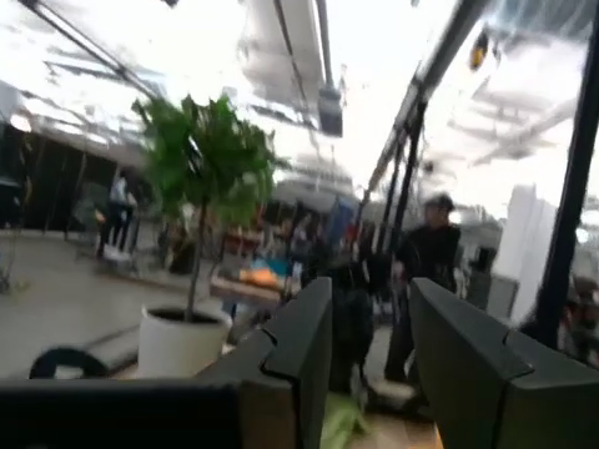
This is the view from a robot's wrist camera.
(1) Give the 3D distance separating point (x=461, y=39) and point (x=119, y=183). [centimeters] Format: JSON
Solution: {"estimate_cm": 495.4}
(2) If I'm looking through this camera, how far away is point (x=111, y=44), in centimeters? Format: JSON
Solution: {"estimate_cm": 477.1}
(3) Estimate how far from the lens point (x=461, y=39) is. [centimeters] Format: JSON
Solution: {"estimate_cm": 212.9}
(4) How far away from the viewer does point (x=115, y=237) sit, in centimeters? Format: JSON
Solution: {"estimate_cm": 579.8}
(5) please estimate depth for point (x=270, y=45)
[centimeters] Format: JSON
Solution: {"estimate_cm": 423.2}
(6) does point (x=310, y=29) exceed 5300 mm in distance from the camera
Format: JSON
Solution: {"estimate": false}
